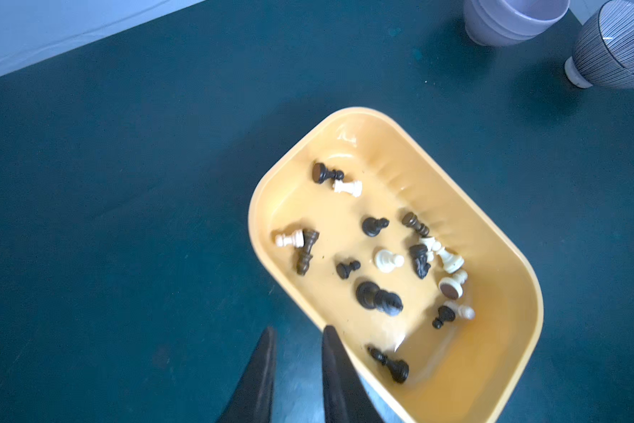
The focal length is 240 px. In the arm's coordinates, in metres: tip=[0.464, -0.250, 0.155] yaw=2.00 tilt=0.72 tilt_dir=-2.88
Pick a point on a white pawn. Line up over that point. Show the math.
White pawn: at (388, 260)
Going straight down, the gripper lands at: (277, 302)
Error right in the image ≈ 0.106 m
Error up in the image ≈ 0.036 m
Image right, in the arm's axes = (cos(yaw), sin(yaw)) = (cos(2.00), sin(2.00)) = (-0.416, 0.909)
Image up, in the arm's axes = (-sin(yaw), cos(yaw)) = (-0.909, -0.416)
Move = error right · image right + error up · image up = 0.106 · (-0.416, 0.909) + 0.036 · (-0.909, -0.416) = (-0.077, 0.081) m
Target = tip + move = (0.464, -0.250) + (-0.077, 0.081) = (0.387, -0.169) m
Length of the move = √((-0.077)² + 0.081²) = 0.112 m
Lined up before moving (within 0.02 m)? 0.112 ≥ 0.02, so no
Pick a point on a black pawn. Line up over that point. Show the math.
Black pawn: at (398, 368)
Going straight down, the gripper lands at: (277, 302)
Error right in the image ≈ 0.112 m
Error up in the image ≈ -0.055 m
Image right, in the arm's axes = (cos(yaw), sin(yaw)) = (cos(2.00), sin(2.00)) = (-0.416, 0.909)
Image up, in the arm's axes = (-sin(yaw), cos(yaw)) = (-0.909, -0.416)
Move = error right · image right + error up · image up = 0.112 · (-0.416, 0.909) + (-0.055) · (-0.909, -0.416) = (0.003, 0.125) m
Target = tip + move = (0.464, -0.250) + (0.003, 0.125) = (0.467, -0.125) m
Length of the move = √(0.003² + 0.125²) = 0.125 m
Lined up before moving (within 0.02 m)? 0.125 ≥ 0.02, so no
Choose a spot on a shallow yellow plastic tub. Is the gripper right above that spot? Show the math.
Shallow yellow plastic tub: at (467, 360)
Going straight down, the gripper lands at: (277, 302)
Error right in the image ≈ 0.169 m
Error up in the image ≈ -0.047 m
Image right, in the arm's axes = (cos(yaw), sin(yaw)) = (cos(2.00), sin(2.00)) = (-0.416, 0.909)
Image up, in the arm's axes = (-sin(yaw), cos(yaw)) = (-0.909, -0.416)
Move = error right · image right + error up · image up = 0.169 · (-0.416, 0.909) + (-0.047) · (-0.909, -0.416) = (-0.028, 0.173) m
Target = tip + move = (0.464, -0.250) + (-0.028, 0.173) = (0.436, -0.077) m
Length of the move = √((-0.028)² + 0.173²) = 0.175 m
Lined up (within 0.02 m)? 0.175 ≥ 0.02, so no
